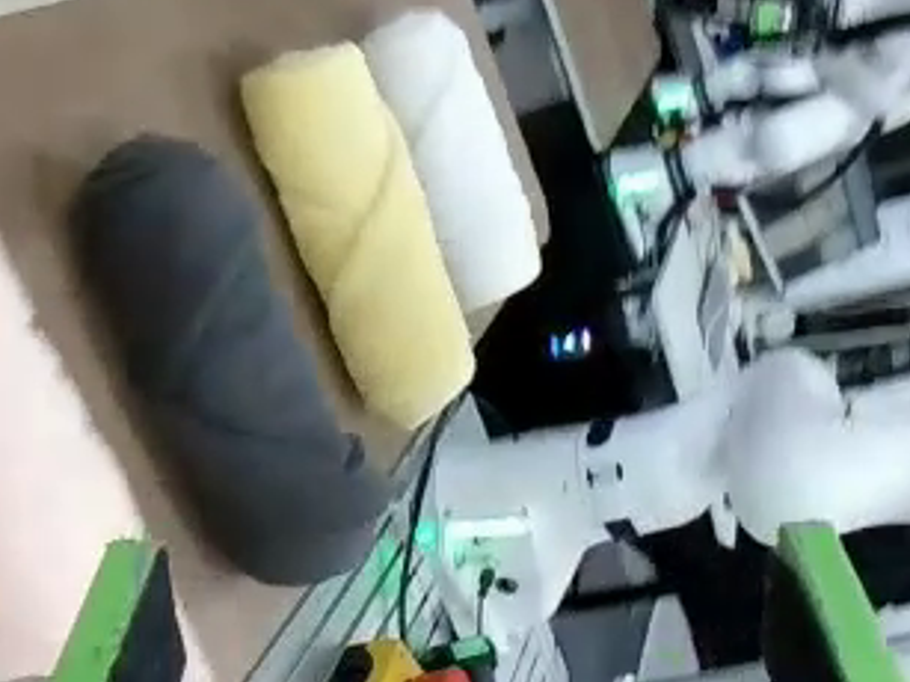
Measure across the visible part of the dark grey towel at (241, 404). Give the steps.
Physical span ≈ 20.6 cm
Edge pixels: (118, 150), (325, 577)
Span in the image = √((325 - 118)² + (577 - 150)²) = 475 px
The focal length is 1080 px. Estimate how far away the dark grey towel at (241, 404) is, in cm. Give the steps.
Distance = focal length · physical span / span in the image = 1080 · 20.6 / 475 = 46.8 cm
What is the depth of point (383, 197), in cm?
60.0
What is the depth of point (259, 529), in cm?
44.9
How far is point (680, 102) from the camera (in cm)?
247.2
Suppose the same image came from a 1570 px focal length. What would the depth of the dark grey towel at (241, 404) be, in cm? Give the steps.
Distance = focal length · physical span / span in the image = 1570 · 20.6 / 475 = 68.1 cm
